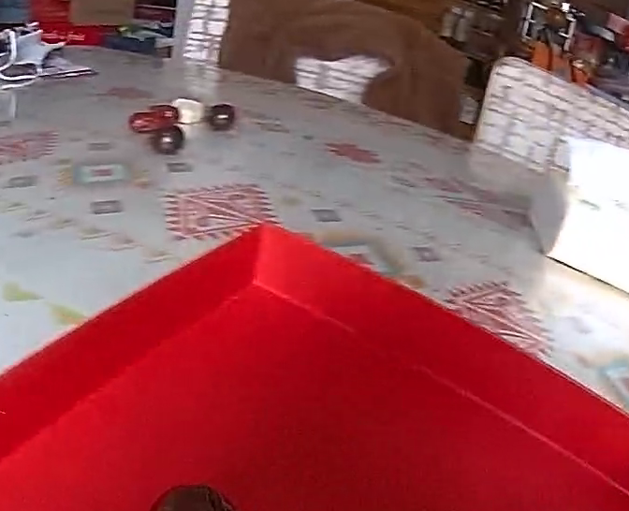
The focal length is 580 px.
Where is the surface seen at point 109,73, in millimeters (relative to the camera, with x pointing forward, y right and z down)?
(663, -240, -237)

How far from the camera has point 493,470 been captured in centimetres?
21.3

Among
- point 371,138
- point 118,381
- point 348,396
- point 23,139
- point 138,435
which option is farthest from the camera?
point 371,138

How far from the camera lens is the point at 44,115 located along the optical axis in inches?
18.94

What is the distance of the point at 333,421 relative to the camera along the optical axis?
0.214 m

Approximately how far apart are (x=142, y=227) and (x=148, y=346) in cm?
11.8

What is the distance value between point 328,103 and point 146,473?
0.602m

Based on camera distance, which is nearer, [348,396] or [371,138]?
[348,396]

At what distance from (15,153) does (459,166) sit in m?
0.425

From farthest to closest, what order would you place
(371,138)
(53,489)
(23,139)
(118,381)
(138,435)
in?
(371,138)
(23,139)
(118,381)
(138,435)
(53,489)

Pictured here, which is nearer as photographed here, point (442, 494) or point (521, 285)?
point (442, 494)

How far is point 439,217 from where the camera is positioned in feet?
1.455

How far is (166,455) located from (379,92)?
0.820 meters

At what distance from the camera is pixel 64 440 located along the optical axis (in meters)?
0.172

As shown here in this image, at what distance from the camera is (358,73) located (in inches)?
35.81

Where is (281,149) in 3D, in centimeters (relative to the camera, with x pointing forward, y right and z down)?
(49.6, -2.6, -9.3)

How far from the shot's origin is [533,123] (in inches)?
35.06

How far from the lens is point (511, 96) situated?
0.888 meters

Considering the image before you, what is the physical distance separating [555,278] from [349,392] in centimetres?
24.9

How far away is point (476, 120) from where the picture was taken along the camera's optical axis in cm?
91.8

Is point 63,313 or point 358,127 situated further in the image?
point 358,127

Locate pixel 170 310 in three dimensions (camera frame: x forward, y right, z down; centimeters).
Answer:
(22.7, -5.8, 2.2)

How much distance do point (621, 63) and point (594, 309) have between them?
3018 mm
